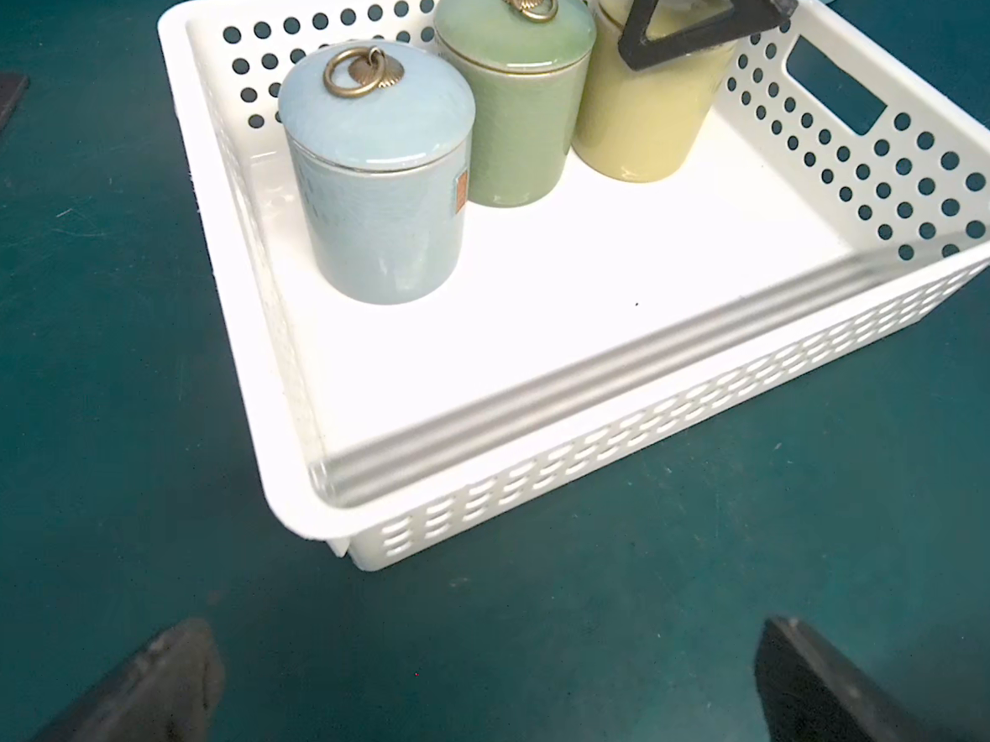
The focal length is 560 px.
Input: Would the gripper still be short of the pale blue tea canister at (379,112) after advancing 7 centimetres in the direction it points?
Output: Yes
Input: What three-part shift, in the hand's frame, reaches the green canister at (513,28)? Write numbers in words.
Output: One centimetre to the right, then eight centimetres up, then twenty-one centimetres forward
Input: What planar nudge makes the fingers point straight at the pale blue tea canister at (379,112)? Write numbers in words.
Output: Four centimetres to the left, then five centimetres up
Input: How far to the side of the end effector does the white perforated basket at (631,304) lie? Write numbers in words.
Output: Seven centimetres to the right
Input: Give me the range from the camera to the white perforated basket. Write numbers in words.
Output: Twenty-eight centimetres
